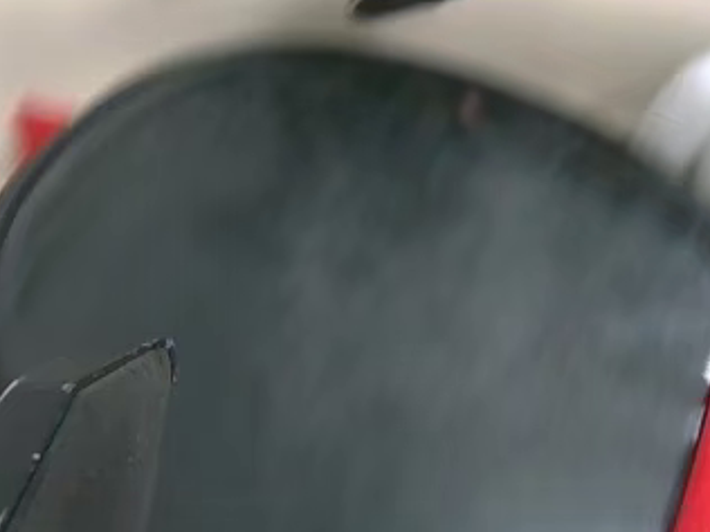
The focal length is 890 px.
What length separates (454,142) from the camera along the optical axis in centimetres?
23.0

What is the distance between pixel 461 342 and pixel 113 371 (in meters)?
0.112

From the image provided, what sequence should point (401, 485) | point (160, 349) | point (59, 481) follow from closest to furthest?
1. point (59, 481)
2. point (160, 349)
3. point (401, 485)

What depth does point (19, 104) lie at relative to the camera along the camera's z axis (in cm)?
23.3

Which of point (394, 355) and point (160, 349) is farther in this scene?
point (394, 355)

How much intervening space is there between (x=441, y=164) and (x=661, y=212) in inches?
2.34

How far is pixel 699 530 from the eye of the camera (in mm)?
172

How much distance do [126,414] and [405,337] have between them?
10.4 cm

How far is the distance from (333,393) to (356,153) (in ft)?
0.235

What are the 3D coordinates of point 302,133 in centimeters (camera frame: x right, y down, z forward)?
(-1.3, -3.3, 22.3)

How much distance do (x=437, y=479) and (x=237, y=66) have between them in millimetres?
124

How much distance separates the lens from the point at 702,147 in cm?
23.3

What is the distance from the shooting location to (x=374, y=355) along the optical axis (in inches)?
7.20

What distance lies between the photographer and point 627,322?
0.201 meters

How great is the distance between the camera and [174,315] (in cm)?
17.9

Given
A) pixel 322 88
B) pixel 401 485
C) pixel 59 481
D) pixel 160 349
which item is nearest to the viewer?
pixel 59 481

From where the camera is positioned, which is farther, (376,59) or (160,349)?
(376,59)

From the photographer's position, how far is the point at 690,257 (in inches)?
8.66

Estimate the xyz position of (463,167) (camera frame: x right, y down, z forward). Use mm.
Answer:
(28, -25, 225)

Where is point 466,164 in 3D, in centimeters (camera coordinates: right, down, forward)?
(2.8, -2.6, 22.5)

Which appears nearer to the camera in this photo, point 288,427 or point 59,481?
point 59,481

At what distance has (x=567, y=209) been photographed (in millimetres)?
221

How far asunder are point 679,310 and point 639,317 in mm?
12
